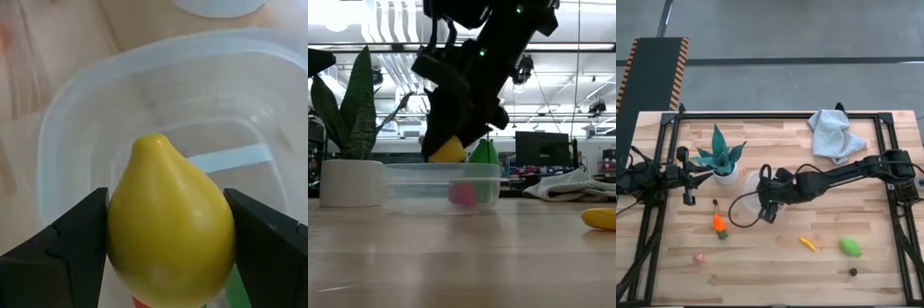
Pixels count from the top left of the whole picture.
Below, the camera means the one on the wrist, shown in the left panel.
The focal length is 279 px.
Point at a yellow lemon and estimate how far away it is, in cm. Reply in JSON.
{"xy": [168, 227], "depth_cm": 7.9}
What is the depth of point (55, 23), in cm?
20.5
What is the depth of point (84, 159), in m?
0.18
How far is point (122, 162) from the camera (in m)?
0.18
